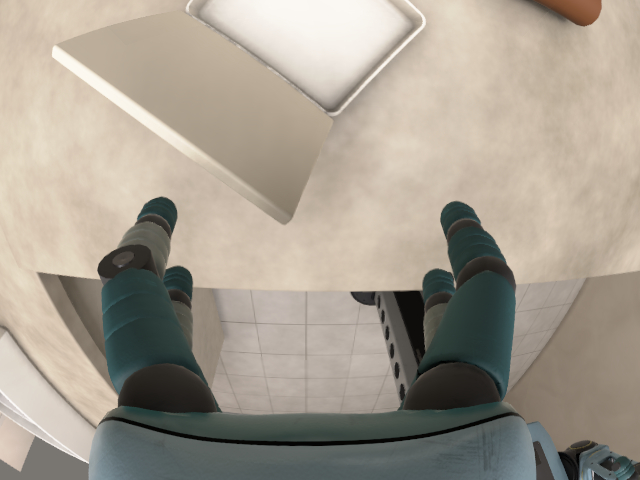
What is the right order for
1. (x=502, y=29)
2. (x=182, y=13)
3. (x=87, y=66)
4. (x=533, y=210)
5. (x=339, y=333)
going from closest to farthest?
(x=87, y=66), (x=182, y=13), (x=502, y=29), (x=533, y=210), (x=339, y=333)

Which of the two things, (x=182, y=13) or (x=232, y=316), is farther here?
(x=232, y=316)

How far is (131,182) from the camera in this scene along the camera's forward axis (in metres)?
0.261

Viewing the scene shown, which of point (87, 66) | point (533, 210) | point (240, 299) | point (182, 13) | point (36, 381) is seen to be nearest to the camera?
point (87, 66)

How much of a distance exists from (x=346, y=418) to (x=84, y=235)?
40.5 cm

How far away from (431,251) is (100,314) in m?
0.746

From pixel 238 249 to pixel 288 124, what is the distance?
17.8 centimetres

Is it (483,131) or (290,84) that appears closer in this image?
(290,84)

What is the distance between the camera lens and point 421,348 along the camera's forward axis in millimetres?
847

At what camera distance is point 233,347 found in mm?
1755

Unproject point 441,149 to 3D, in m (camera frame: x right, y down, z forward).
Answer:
(0.119, -0.089, 0.256)

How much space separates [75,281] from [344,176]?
2.059 ft

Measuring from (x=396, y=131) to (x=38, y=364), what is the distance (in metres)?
1.028

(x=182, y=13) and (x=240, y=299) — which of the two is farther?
(x=240, y=299)

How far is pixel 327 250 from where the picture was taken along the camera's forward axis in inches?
12.24

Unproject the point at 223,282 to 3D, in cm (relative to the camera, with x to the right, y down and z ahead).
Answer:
(-11.6, 5.1, 33.0)

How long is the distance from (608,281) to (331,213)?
242.6 centimetres

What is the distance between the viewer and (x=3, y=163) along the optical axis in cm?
22.4

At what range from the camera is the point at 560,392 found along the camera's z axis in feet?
5.448

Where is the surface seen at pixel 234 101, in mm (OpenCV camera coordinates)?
(-47, -77, 142)

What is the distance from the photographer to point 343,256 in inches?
12.42

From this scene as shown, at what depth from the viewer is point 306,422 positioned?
0.114 feet

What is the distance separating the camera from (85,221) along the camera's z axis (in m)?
0.281
